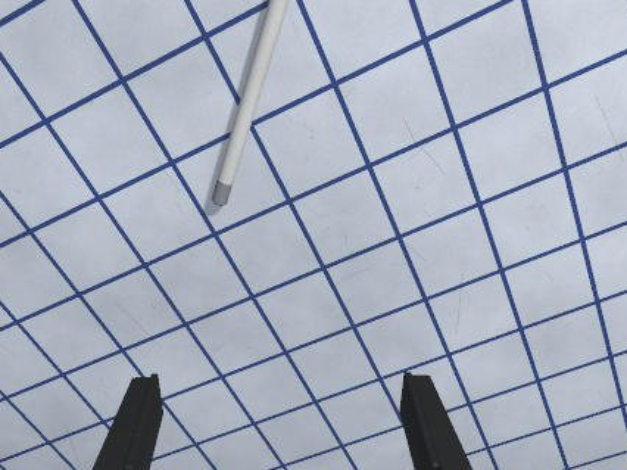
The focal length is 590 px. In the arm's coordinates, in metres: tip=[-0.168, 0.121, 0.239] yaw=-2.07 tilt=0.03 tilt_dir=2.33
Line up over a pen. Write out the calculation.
Pen: at (256, 74)
Spot straight below the gripper: (282, 142)
Offset right in the picture: about -0.010 m
Offset up in the picture: about 0.029 m
Picture right, in the arm's axes = (cos(yaw), sin(yaw)) = (cos(-2.07), sin(-2.07)) = (-0.479, -0.878)
Picture up, in the arm's axes = (-sin(yaw), cos(yaw)) = (0.878, -0.479)
Move = offset right * picture right + offset up * picture up = -0.010 * (-0.479, -0.878) + 0.029 * (0.878, -0.479) = (0.030, -0.005) m
Target = tip + move = (-0.168, 0.121) + (0.030, -0.005) = (-0.138, 0.116) m
Distance to move = sqrt(0.030^2 + (-0.005)^2) = 0.030 m
Lined up to begin with (within 0.02 m)? 0.030 >= 0.02, so no
